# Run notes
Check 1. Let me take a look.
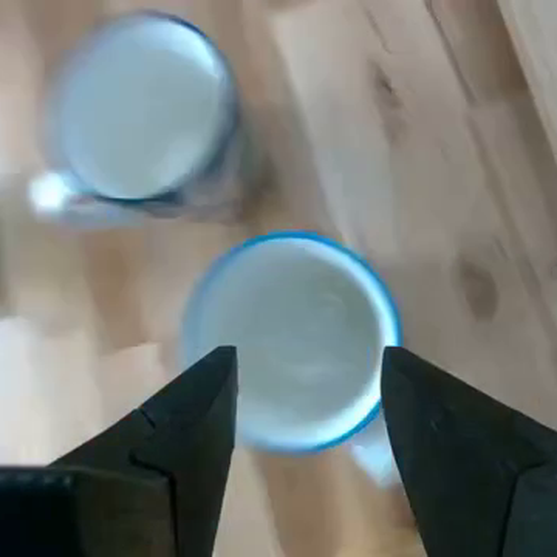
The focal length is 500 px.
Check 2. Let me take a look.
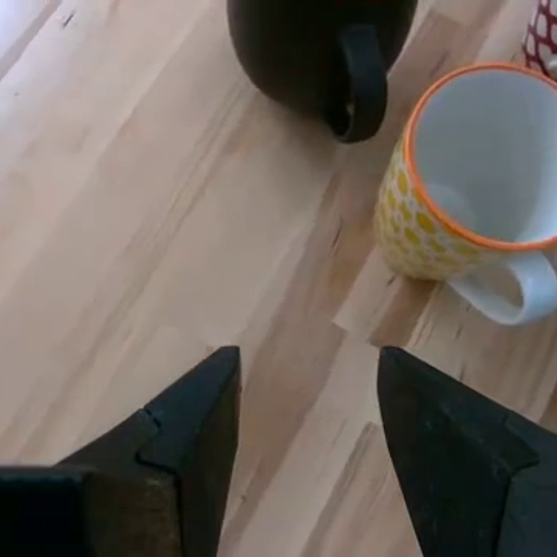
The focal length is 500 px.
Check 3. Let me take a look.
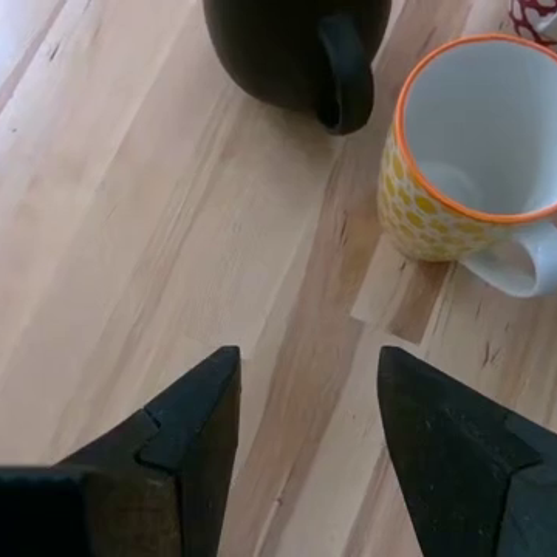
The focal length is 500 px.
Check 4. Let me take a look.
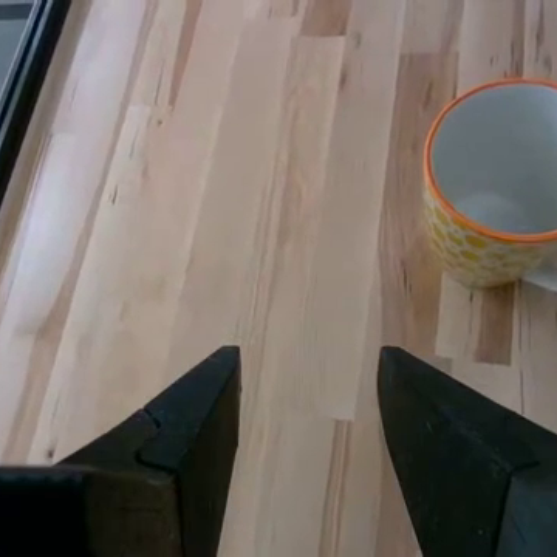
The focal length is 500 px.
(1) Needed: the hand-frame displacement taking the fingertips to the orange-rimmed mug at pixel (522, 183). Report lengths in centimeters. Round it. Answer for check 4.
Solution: 14 cm to the right, 1 cm up and 21 cm forward
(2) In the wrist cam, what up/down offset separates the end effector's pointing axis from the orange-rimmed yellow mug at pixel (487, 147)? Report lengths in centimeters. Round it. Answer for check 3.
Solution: 3 cm up
